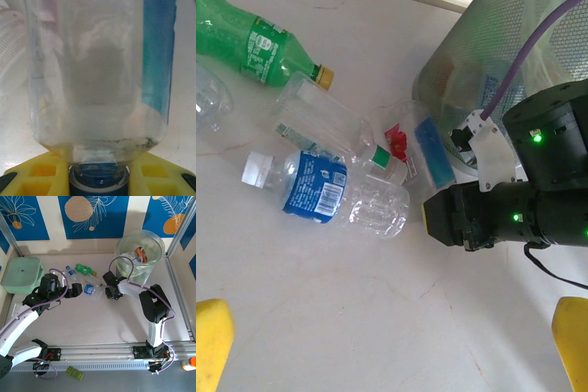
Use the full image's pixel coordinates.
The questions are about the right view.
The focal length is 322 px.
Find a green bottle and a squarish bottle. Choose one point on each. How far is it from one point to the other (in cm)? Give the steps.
Green bottle: pixel (247, 41), depth ≈ 31.2 cm
Squarish bottle: pixel (321, 123), depth ≈ 32.8 cm
Difference in the image plane ≈ 10.4 cm
Depth difference = 32.8 − 31.2 = 1.6 cm
Straight-line distance = √(difference in the image plane² + depth difference²) = √(10.4² + 1.6²) = 10.5 cm
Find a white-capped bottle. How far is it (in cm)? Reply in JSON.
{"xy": [329, 192], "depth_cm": 29.5}
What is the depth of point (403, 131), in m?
0.448
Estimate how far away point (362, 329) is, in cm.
32.4
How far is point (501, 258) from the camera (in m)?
0.456
